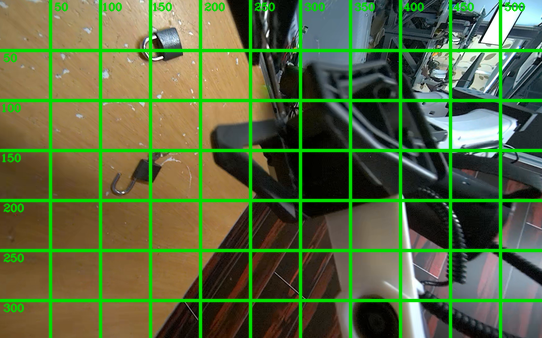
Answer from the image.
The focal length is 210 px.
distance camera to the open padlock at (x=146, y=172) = 32 cm
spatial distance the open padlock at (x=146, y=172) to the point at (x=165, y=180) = 5 cm
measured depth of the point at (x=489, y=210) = 15 cm
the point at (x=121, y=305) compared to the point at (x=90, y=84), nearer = the point at (x=90, y=84)
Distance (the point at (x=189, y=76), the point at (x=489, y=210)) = 37 cm
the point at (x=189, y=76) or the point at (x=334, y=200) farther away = the point at (x=189, y=76)
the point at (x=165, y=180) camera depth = 36 cm
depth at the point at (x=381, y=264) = 11 cm
